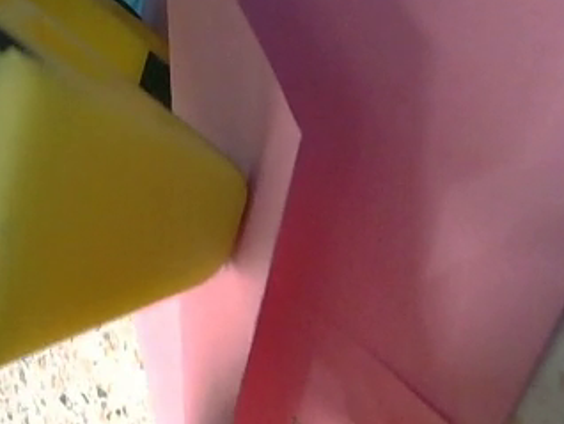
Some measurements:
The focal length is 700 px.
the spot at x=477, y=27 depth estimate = 91 millimetres
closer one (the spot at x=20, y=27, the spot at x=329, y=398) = the spot at x=20, y=27
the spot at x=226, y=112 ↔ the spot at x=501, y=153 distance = 38 millimetres
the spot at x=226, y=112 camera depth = 103 millimetres
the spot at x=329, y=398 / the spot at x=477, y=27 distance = 58 millimetres
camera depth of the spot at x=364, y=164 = 103 millimetres
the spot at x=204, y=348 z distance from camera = 113 millimetres
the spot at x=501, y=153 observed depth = 90 millimetres
